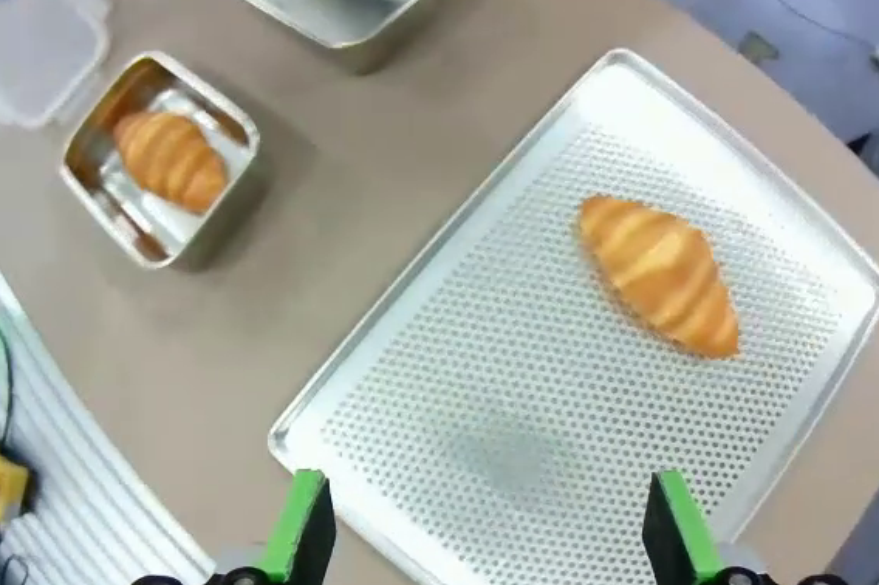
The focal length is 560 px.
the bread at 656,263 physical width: 7 cm
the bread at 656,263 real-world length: 14 cm
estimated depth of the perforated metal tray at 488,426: 38 cm
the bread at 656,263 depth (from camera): 35 cm
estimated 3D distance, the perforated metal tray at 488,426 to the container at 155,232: 31 cm
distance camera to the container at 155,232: 40 cm
